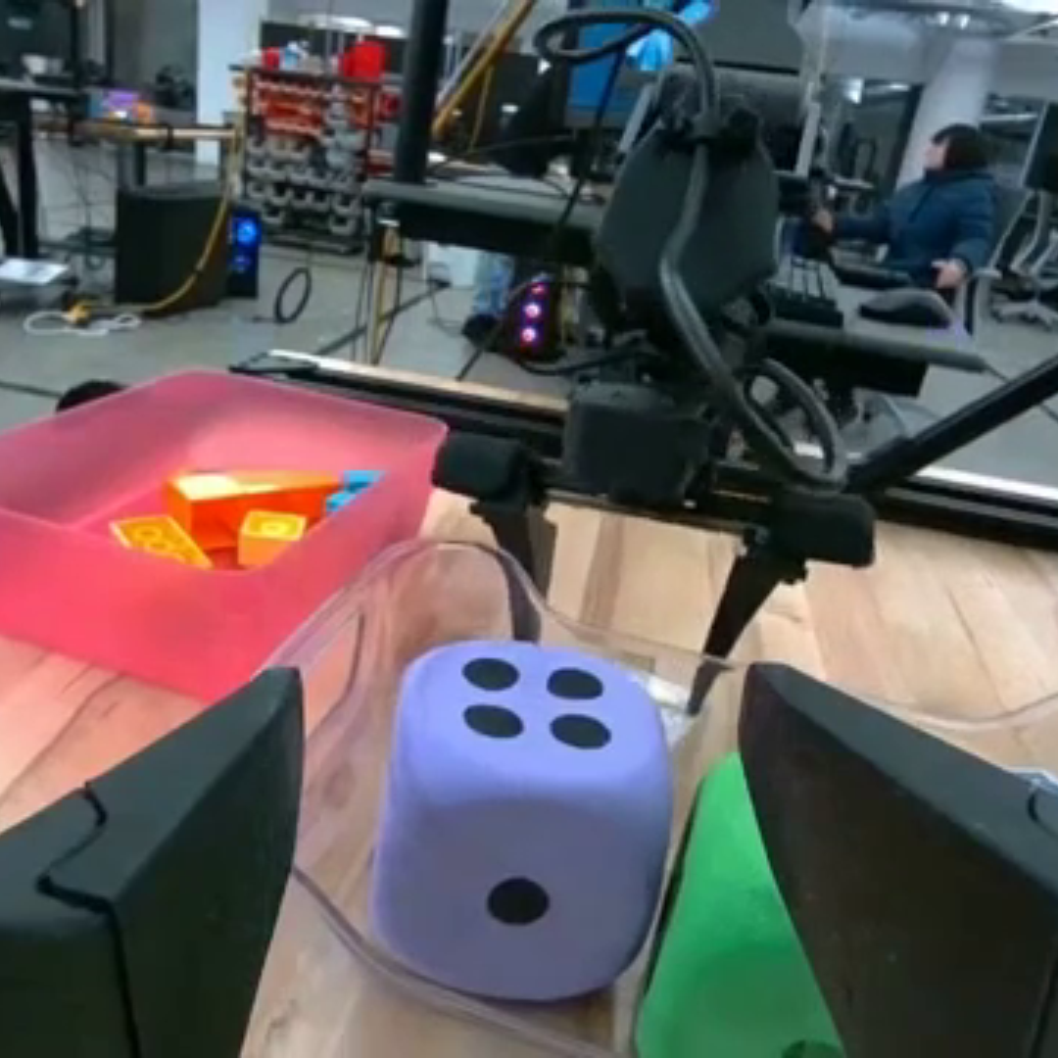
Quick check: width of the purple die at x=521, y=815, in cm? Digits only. 8.1
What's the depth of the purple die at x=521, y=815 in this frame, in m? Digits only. 0.261
